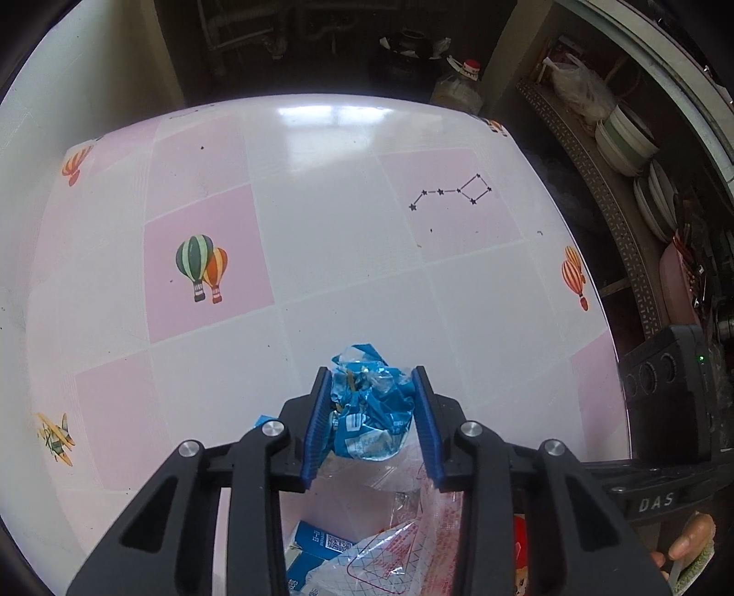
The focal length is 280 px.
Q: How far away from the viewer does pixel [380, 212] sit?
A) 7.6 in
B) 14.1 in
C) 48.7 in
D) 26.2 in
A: A
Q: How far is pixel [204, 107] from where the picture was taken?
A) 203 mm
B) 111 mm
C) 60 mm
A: A
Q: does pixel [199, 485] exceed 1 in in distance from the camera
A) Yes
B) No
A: A
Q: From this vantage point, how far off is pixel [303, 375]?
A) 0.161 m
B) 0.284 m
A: A
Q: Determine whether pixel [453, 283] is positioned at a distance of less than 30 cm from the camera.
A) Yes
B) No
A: A
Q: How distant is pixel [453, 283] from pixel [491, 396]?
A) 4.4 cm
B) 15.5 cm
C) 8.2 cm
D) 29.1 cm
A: C
